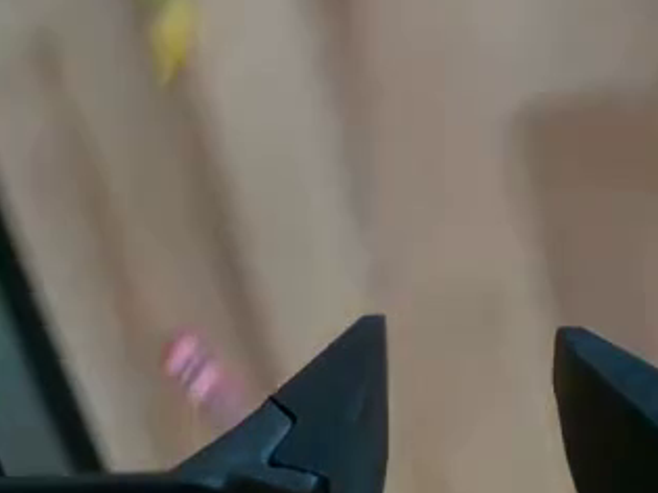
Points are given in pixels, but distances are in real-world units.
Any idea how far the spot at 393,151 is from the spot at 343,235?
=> About 1.2 inches.
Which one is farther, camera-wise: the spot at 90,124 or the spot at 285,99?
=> The spot at 90,124.
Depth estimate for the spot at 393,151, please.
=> About 7.2 inches.
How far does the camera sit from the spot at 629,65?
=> About 5.8 inches.
